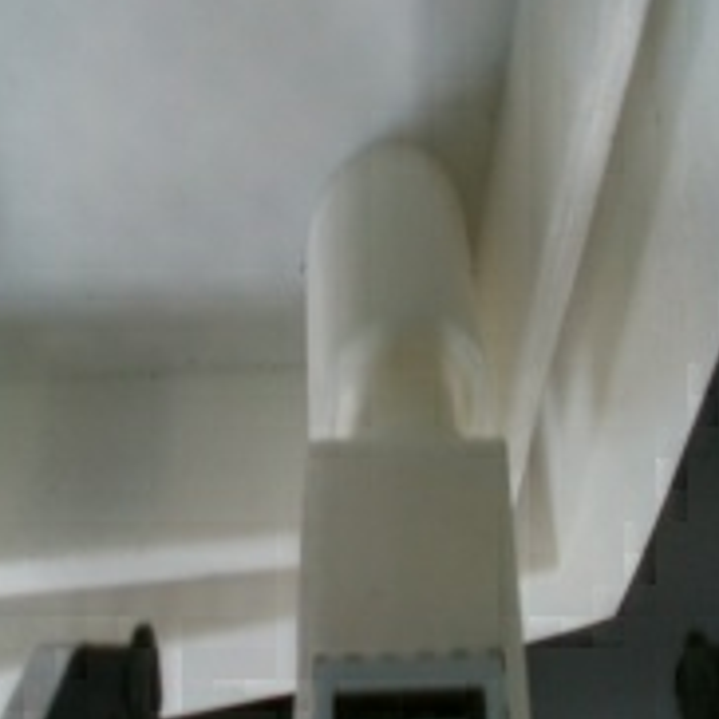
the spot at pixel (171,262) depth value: 0.124 meters
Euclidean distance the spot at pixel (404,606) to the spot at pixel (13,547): 0.079 meters
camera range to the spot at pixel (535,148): 0.103 meters
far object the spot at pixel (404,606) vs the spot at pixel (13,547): The spot at pixel (13,547)
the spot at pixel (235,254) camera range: 0.125 meters
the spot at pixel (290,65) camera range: 0.108 meters
